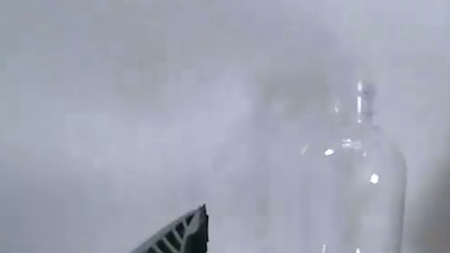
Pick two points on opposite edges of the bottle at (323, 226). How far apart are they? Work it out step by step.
True span ≈ 5.7 cm
Edges: (267, 222), (400, 233)
Apparent span = sqrt((400 - 267)^2 + (233 - 222)^2) = 133 px
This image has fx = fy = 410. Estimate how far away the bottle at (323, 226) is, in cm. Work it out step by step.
Depth = focal length * true span / apparent span = 410 * 5.7 / 133 = 17.6 cm
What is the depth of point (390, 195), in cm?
16.9
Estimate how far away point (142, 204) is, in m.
0.164
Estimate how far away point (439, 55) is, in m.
0.156
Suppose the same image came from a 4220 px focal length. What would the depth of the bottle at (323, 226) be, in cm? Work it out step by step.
Depth = focal length * true span / apparent span = 4220 * 5.7 / 133 = 180.9 cm
